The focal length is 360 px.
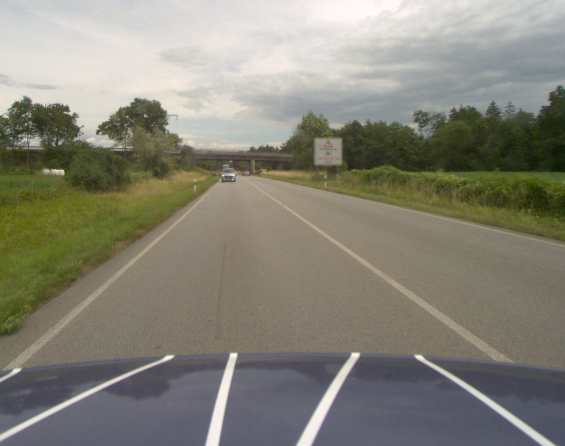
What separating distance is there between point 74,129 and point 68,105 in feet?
16.6

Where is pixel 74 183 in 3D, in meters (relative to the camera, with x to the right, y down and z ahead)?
(-14.00, -2.59, 22.38)

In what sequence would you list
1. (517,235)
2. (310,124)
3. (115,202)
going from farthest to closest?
(310,124), (115,202), (517,235)

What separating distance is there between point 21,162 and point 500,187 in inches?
3037

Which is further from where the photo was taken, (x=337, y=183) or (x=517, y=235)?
(x=337, y=183)

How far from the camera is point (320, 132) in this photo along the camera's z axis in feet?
164

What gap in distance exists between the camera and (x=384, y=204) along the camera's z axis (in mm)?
16205

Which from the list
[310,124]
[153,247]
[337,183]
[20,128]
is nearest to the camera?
[153,247]

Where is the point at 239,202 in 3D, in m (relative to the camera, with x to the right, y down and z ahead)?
(-2.29, -1.11, 18.33)

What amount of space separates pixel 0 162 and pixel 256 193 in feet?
212

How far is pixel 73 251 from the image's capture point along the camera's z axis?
7.26 meters

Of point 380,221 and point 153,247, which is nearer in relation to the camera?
point 153,247

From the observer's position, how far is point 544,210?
1400cm

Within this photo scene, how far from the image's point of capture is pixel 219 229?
398 inches

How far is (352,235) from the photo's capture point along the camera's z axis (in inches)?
361

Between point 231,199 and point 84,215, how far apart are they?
8.10 meters

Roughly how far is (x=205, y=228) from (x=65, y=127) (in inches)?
2831

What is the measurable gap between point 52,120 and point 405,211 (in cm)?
7333

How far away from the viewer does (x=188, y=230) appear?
10.0 meters

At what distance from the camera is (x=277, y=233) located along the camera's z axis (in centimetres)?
942

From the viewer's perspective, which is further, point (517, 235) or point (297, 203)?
point (297, 203)

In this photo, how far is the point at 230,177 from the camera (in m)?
48.1

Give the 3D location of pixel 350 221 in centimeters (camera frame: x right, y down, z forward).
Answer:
(193, -9, 1119)
